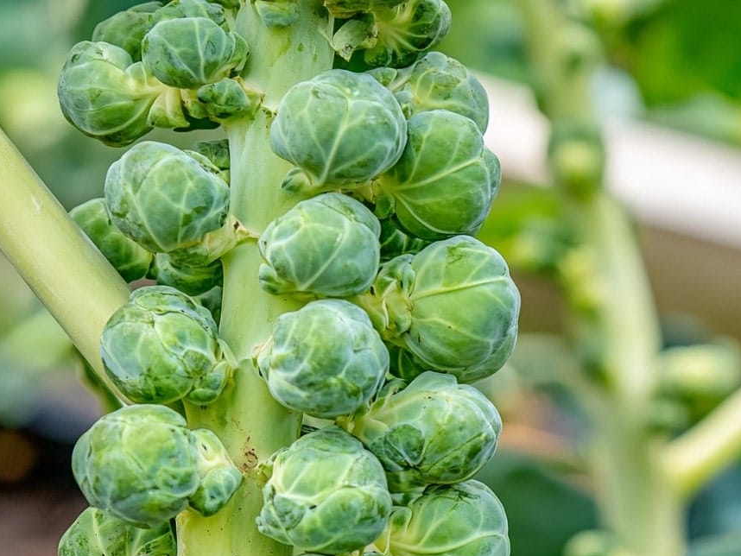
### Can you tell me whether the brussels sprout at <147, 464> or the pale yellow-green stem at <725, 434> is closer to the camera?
the brussels sprout

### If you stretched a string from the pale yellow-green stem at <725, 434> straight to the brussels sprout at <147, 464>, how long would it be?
0.487 m

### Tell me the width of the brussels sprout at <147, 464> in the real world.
0.027 m

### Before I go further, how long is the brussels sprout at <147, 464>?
0.038 m

